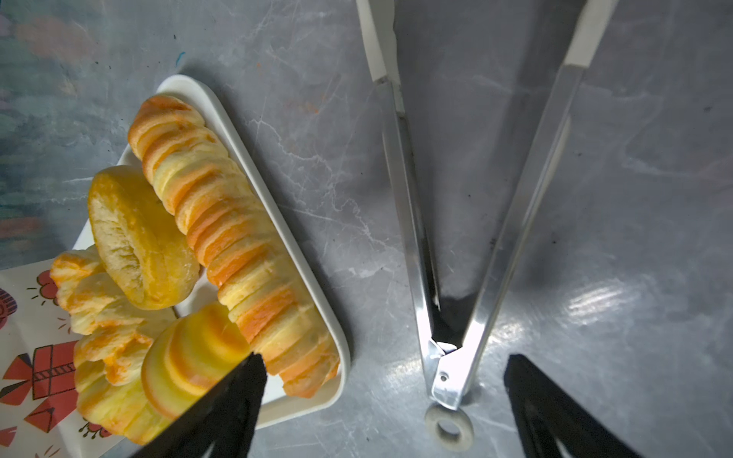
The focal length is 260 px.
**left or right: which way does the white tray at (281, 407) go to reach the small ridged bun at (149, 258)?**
Left.

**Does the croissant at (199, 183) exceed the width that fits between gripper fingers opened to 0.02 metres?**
Yes.

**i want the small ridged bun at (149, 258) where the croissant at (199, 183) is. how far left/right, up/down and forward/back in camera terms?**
0.040 metres to the right, then 0.042 metres up, then 0.012 metres back.

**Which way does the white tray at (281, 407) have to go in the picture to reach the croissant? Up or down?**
Up.

